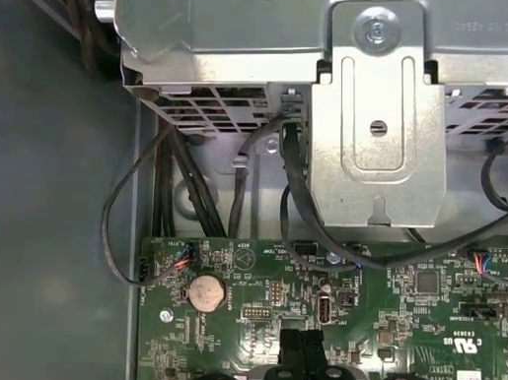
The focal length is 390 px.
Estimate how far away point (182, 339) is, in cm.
22.1
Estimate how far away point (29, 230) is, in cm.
13.0
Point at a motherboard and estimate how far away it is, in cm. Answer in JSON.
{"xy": [501, 346], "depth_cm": 21.1}
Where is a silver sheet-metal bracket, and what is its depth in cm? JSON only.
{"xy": [377, 155], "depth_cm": 14.1}
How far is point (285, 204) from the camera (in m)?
0.22
